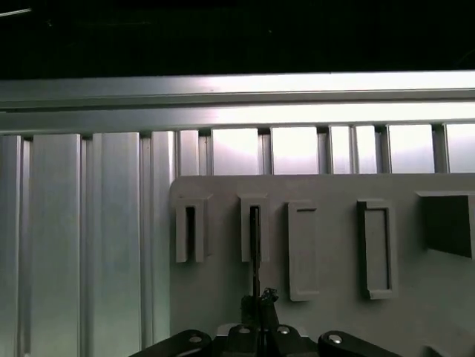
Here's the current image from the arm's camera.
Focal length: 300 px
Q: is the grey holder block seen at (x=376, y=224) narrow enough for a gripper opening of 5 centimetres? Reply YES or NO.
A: YES
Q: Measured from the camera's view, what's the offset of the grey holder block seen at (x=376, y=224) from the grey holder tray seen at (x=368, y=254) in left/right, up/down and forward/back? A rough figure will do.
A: 1 centimetre right, then 2 centimetres up, then 0 centimetres forward
